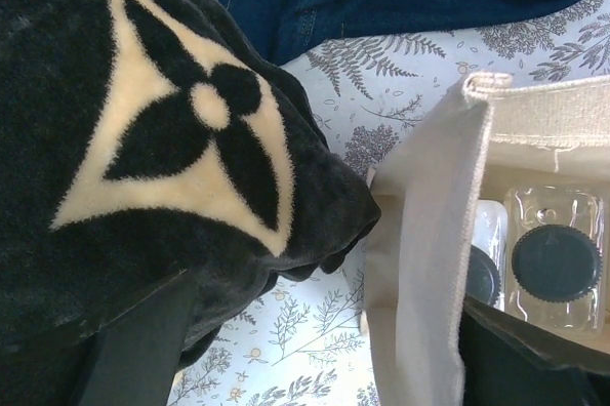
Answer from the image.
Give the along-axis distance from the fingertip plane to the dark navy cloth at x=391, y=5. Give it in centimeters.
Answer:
27.2 centimeters ahead.
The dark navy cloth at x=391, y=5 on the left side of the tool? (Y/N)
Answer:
N
